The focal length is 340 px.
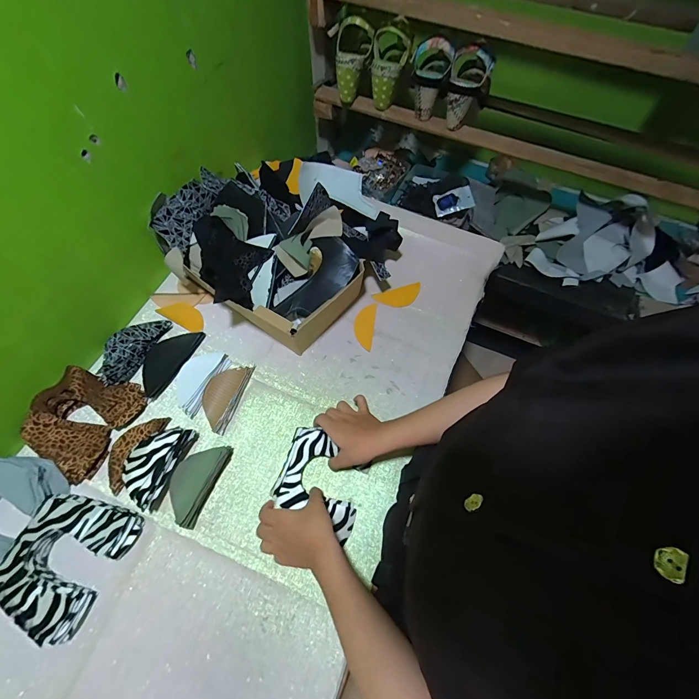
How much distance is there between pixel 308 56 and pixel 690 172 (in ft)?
2.918

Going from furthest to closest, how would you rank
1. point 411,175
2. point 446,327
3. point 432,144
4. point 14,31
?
point 432,144
point 411,175
point 446,327
point 14,31

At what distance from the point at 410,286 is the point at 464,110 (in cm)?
36.7

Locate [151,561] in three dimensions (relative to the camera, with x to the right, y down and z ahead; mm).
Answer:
(-285, 305, 496)

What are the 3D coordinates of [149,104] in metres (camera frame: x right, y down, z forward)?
(-0.306, -0.375, 0.526)

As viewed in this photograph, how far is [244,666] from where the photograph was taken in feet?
1.480

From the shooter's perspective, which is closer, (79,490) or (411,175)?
(79,490)

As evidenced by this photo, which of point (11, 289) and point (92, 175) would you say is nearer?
point (11, 289)

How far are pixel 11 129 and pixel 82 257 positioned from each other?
0.175 meters

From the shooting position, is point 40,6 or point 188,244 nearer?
point 40,6

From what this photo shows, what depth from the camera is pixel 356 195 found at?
27.41 inches

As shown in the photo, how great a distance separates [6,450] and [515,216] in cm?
118.8

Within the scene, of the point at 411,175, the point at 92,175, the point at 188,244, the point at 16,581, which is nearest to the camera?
the point at 16,581

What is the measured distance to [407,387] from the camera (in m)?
0.632

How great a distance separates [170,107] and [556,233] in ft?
2.892

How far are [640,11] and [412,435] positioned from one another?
0.755 m

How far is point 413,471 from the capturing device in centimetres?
45.7

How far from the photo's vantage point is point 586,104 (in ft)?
2.941

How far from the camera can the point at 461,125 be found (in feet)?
2.395

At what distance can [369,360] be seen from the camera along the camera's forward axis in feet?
2.145

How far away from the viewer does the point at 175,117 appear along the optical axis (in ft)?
1.915

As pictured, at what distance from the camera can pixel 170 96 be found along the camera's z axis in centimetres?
56.1

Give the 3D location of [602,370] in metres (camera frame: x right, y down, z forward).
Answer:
(0.178, 0.015, 0.243)
